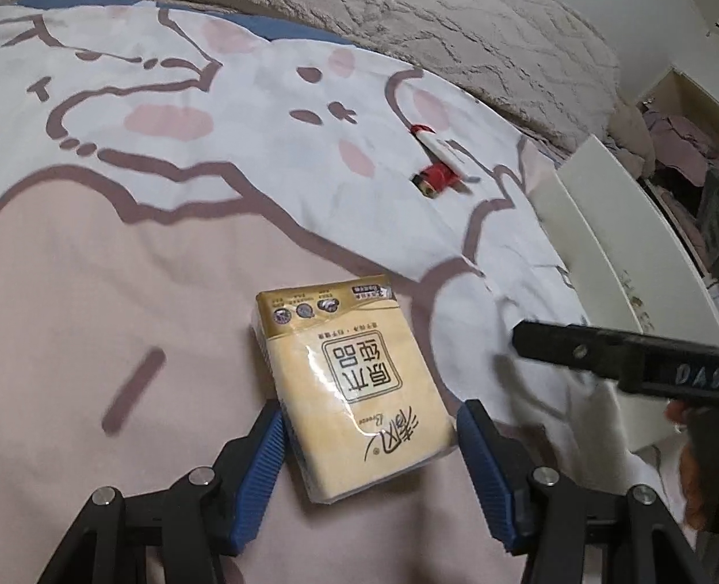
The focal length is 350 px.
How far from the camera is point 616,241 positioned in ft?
0.884

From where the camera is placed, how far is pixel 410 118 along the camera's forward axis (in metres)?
0.309

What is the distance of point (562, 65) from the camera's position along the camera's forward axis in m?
0.578

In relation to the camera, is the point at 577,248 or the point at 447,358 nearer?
the point at 447,358

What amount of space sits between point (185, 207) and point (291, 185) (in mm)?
60

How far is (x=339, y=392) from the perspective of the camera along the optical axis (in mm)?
105

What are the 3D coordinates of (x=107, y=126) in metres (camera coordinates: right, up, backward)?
(-0.150, 0.102, -0.154)

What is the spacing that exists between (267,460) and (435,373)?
91mm

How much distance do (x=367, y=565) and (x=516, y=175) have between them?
1.326ft

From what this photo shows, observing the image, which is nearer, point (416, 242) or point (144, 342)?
point (144, 342)

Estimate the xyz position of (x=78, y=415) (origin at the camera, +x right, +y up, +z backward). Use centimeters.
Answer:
(-9.1, -3.7, -8.2)

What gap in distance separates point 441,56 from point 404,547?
67.2 centimetres

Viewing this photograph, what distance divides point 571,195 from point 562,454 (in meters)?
0.281

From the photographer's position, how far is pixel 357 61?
0.303m

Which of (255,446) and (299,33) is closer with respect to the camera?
(255,446)

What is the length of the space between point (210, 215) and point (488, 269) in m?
0.172

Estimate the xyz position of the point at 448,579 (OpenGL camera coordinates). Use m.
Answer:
(0.034, -0.112, -0.101)

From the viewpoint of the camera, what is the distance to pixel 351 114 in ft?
0.897

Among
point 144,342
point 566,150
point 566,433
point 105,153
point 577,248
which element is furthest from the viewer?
point 566,150

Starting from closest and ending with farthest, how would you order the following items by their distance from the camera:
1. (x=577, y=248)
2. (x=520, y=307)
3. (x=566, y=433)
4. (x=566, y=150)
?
(x=566, y=433) < (x=520, y=307) < (x=577, y=248) < (x=566, y=150)

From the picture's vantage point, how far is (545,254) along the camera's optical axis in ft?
0.970

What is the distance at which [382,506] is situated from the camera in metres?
0.112

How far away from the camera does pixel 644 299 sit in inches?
9.34
